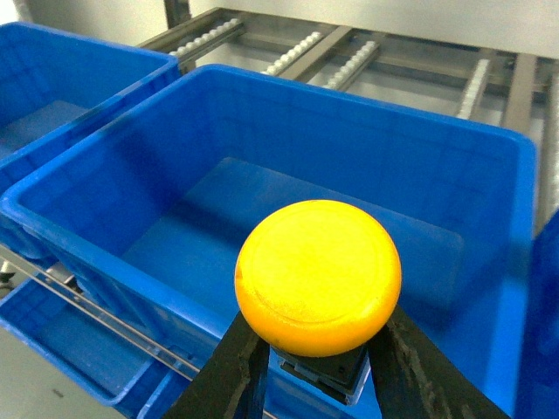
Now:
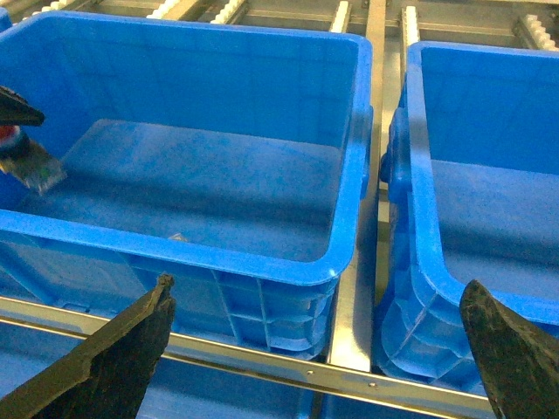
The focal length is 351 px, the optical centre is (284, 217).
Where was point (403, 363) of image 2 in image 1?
out of view
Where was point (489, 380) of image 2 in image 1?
on the gripper
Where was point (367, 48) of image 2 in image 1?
[531, 151]
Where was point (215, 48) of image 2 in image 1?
[356, 119]
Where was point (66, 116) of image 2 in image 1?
[202, 154]
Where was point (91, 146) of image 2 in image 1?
[216, 183]
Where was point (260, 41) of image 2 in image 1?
[406, 121]
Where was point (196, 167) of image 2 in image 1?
hidden
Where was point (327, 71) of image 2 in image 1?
[473, 162]
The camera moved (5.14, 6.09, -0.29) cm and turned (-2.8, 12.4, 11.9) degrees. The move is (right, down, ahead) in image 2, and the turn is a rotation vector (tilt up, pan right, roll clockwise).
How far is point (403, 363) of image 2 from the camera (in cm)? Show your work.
Same point in image 1: out of view, so can't triangulate
Depth by eye ≈ 28.0 cm
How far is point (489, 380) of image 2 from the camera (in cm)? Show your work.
Same point in image 1: it moves with the camera, so can't triangulate
Depth by eye ≈ 8.7 cm
